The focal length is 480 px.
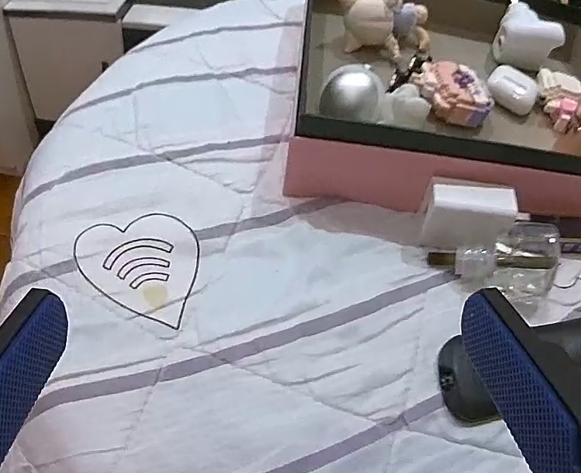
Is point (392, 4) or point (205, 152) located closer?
point (205, 152)

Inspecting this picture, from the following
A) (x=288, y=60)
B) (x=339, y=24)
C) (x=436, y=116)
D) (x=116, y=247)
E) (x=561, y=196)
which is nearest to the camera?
(x=116, y=247)

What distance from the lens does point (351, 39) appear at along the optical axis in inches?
13.80

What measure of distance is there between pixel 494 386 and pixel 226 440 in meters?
0.13

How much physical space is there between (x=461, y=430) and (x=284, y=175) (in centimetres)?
16.2

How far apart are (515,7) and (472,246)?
25.1cm

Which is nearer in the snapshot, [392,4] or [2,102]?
[392,4]

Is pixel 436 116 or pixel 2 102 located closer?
pixel 436 116

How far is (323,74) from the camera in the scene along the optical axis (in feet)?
1.11

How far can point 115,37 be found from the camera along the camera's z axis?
2.988 feet

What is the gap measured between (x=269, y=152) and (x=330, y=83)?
56mm

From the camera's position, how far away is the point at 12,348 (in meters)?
0.08

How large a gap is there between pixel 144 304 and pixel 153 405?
0.164 ft

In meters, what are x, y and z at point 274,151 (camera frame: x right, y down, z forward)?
(-0.010, -0.052, 0.289)

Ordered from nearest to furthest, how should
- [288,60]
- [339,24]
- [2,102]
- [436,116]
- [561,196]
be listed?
[561,196]
[436,116]
[288,60]
[339,24]
[2,102]

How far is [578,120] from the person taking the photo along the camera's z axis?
0.28m

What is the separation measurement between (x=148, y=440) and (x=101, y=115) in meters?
0.21

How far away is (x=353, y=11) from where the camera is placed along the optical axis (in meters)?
0.33

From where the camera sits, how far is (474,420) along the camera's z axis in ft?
0.66

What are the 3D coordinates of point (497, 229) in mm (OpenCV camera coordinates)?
(112, -1, 241)

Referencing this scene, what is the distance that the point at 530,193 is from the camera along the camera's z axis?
25.6 centimetres

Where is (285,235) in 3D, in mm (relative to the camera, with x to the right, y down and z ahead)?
(-2, 0, 254)

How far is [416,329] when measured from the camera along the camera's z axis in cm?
23.1
